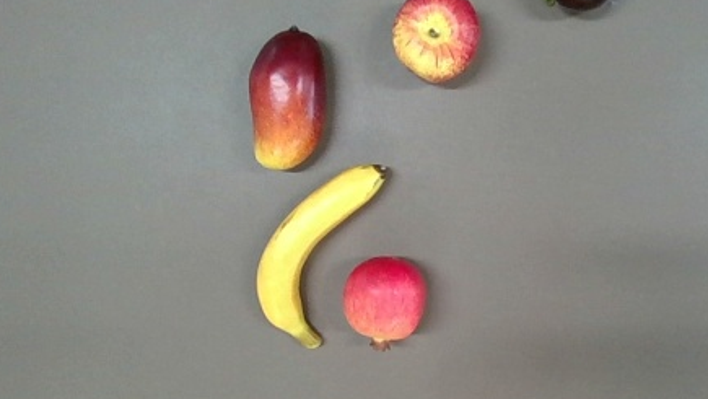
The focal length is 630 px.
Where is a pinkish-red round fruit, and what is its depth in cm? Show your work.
Position in the image: (386, 287)
Opposite edges: (355, 329), (417, 267)
Size in the image = √((417 − 355)² + (329 − 267)²) = 88 px
Physical size ≈ 8.0 cm
Depth = focal length × physical size ÷ size in the image = 630 × 8.0 ÷ 88 = 57.3 cm
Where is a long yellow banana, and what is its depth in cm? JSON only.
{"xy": [350, 189], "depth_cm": 57.7}
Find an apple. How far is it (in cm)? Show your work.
Position in the image: (437, 30)
Opposite edges: (397, 15), (474, 53)
Size in the image = √((474 − 397)² + (53 − 15)²) = 86 px
Physical size ≈ 7.1 cm
Depth = focal length × physical size ÷ size in the image = 630 × 7.1 ÷ 86 = 52.0 cm
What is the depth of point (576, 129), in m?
0.588
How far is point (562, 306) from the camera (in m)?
0.622
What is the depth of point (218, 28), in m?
0.588
